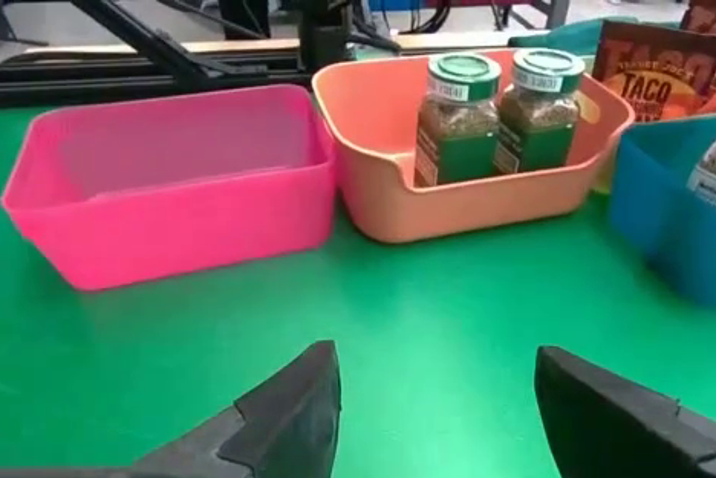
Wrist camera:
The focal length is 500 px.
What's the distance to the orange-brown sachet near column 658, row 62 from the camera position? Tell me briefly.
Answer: The orange-brown sachet near column 658, row 62 sits about 0.340 meters away.
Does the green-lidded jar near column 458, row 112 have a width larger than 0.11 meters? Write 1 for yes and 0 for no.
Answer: 0
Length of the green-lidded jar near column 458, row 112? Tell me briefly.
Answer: Roughly 0.077 meters.
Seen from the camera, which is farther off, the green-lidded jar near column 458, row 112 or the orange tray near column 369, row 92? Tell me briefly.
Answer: I'd go with the orange tray.
